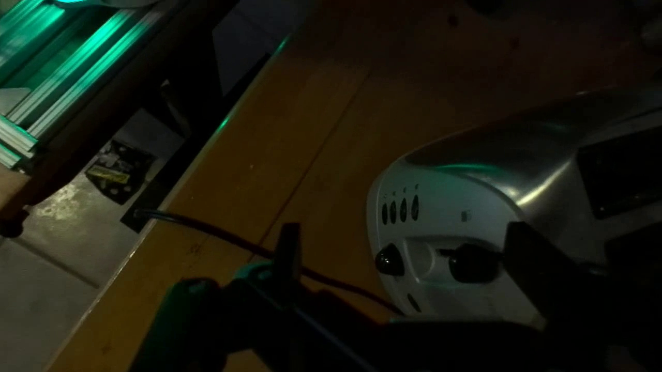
(1) When you look at this picture and think about how far things are from the camera, which would you say is nearer, the black lever at (473, 263) or the black round knob at (391, 260)?
Solution: the black lever
(2) is the black round knob at (391, 260) thinner than 1 cm across
True or false?
Solution: false
